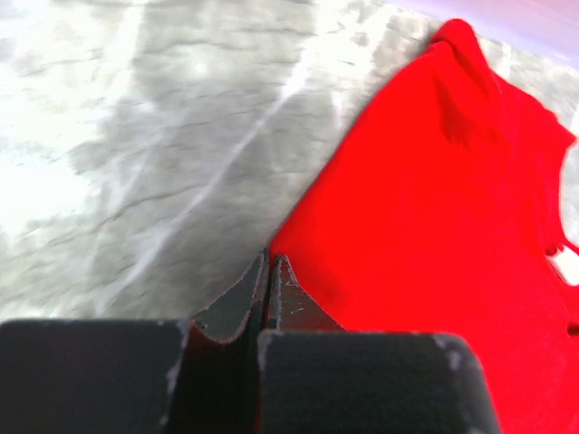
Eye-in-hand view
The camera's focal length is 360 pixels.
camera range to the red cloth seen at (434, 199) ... 18.1cm
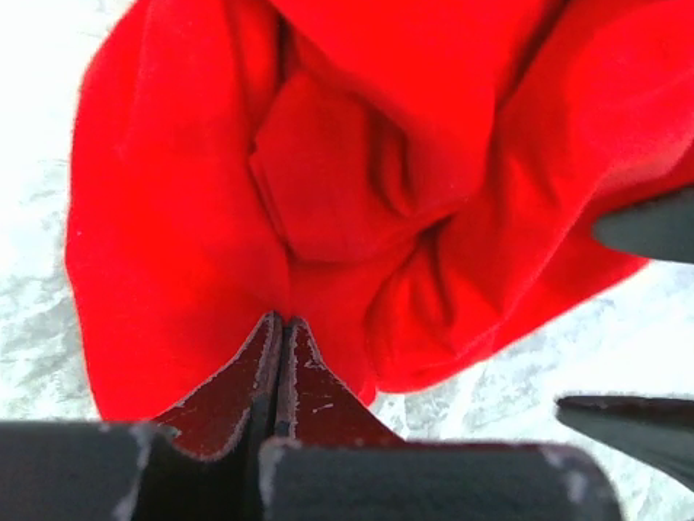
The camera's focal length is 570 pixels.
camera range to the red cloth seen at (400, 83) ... 12.2cm
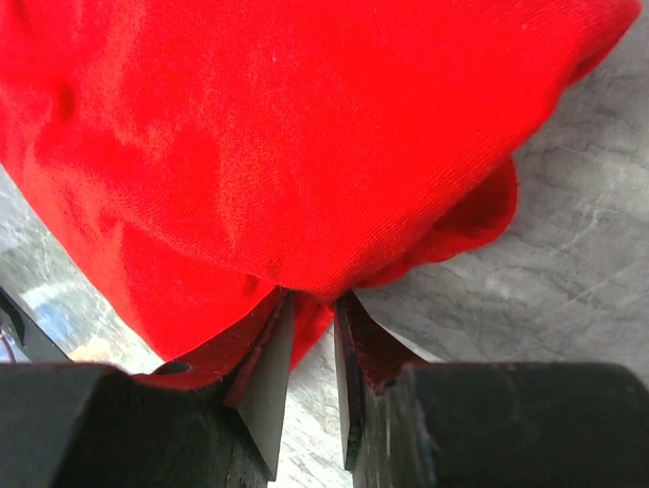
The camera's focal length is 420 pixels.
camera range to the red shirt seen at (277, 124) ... 11.6cm
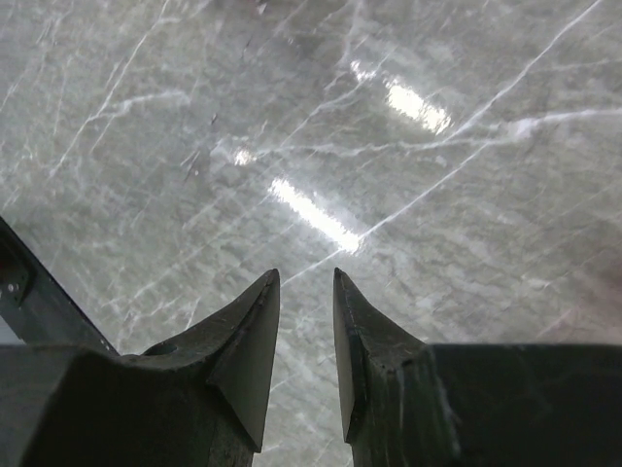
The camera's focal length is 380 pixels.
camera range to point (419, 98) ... 27.7cm
